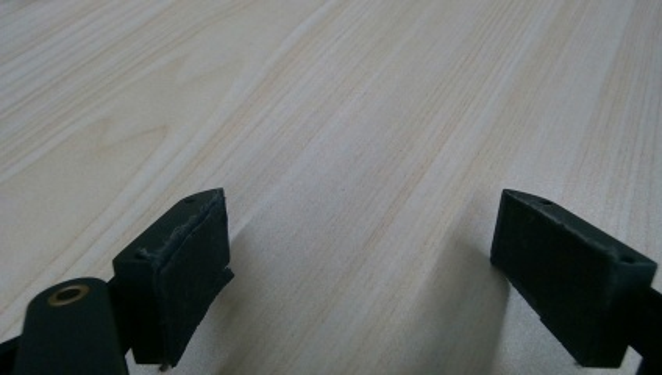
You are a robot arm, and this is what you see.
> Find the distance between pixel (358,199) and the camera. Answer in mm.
113 millimetres
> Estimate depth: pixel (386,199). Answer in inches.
4.5 inches
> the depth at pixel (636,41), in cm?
15.0 centimetres
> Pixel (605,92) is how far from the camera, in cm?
13.5 centimetres
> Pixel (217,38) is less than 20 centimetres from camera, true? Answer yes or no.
Yes
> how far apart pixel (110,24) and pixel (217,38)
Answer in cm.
5.2 centimetres
